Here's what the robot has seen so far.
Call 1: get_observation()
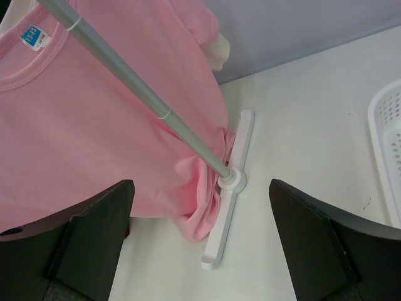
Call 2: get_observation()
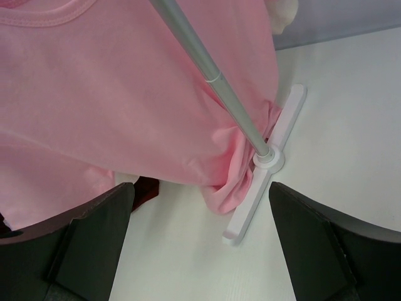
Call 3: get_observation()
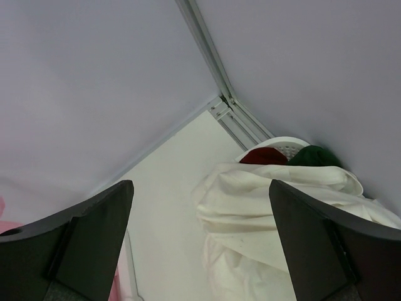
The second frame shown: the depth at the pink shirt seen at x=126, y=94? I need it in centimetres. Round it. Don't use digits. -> thirty-one centimetres
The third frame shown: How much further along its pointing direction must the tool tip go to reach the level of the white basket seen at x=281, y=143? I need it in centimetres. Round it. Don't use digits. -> twenty-five centimetres
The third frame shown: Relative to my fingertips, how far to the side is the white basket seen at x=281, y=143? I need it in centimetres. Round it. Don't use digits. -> right: sixteen centimetres
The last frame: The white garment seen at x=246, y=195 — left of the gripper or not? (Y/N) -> N
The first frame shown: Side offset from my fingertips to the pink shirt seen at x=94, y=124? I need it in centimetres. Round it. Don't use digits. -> left: fifteen centimetres
